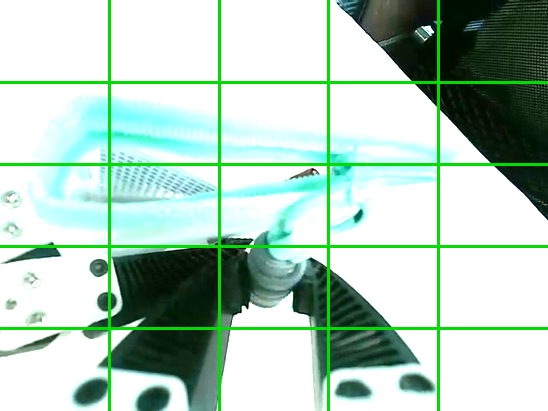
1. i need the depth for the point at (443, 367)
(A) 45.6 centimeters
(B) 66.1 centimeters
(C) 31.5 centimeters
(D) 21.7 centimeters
C
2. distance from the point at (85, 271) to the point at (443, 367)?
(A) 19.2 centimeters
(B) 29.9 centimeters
B
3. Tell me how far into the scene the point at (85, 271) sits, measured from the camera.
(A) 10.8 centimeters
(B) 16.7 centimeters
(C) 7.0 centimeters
A
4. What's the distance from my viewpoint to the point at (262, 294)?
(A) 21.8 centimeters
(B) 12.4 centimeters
B
